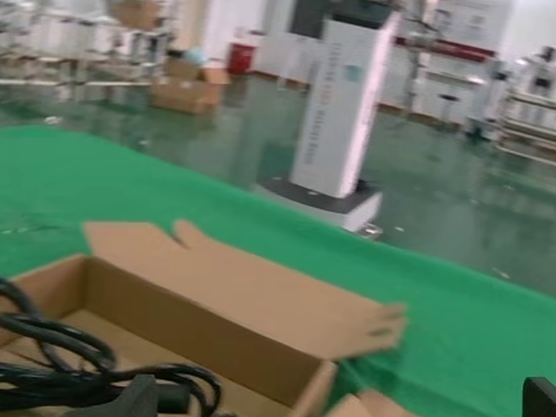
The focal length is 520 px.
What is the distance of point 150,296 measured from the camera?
46.0 centimetres

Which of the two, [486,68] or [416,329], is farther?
[486,68]

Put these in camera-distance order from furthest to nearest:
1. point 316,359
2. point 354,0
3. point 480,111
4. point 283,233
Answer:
point 480,111 → point 354,0 → point 283,233 → point 316,359

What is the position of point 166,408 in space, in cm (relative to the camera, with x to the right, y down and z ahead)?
(-7.1, 12.7, 34.4)

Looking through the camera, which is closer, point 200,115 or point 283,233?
point 283,233

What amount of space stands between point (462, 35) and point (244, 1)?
295.2 centimetres

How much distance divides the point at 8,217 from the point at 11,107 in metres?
4.078

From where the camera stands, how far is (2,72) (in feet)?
14.856

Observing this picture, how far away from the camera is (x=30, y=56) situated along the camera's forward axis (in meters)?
4.632

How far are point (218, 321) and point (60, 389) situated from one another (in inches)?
5.16

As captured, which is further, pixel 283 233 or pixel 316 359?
pixel 283 233

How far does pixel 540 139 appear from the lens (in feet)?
19.173

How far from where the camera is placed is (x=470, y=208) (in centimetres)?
381.8

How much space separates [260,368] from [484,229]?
333.2cm

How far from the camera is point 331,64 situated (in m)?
2.422

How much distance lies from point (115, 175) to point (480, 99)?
20.203 ft

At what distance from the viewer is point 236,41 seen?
23.488ft

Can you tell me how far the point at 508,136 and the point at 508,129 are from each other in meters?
0.097

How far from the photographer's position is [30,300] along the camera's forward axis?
0.406m

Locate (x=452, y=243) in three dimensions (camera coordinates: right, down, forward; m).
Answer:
(1.056, 0.208, 3.135)

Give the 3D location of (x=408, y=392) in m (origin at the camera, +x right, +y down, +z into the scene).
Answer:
(0.116, 0.163, 0.469)

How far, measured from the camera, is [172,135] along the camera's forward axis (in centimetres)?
430.7

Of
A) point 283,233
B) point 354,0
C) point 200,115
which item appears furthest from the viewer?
point 200,115
